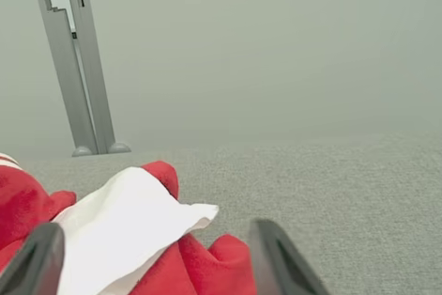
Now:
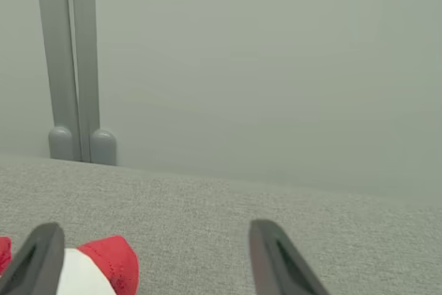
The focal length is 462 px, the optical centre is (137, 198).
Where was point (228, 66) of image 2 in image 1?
[217, 66]
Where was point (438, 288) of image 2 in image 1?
[409, 173]
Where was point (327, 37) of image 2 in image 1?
[296, 25]
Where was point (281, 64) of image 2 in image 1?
[262, 55]
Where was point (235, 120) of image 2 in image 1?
[231, 112]
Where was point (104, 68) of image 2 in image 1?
[111, 88]
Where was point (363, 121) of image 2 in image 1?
[343, 92]
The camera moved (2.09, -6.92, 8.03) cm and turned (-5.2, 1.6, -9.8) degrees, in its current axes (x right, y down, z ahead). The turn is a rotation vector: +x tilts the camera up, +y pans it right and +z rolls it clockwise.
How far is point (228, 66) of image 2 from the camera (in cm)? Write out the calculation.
In image 1: (217, 66)
Lens distortion: small
With the camera's turn undone = (217, 66) rotated by (5.2, -1.6, 9.8) degrees = (231, 35)
Parallax in y = 35 - 66 = -31 px
Pixels from centre = 35 - 198 = -163 px
Depth = (focal length * move down - pixels from centre * move ahead) / parallax = (462 * (-6.92) - (-163) * 8.03) / (-31) = (-3197.04 - (-1308.89)) / (-31) = -1888.15 / (-31) = 60.9 cm
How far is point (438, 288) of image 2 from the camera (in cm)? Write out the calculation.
In image 1: (409, 173)
Lens distortion: small
With the camera's turn undone = (409, 173) rotated by (5.2, -1.6, 9.8) degrees = (397, 177)
Parallax in y = 177 - 288 = -111 px
Pixels from centre = 177 - 198 = -21 px
Depth = (focal length * move down - pixels from centre * move ahead) / parallax = (462 * (-6.92) - (-21) * 8.03) / (-111) = (-3197.04 - (-168.63)) / (-111) = -3028.41 / (-111) = 27.3 cm
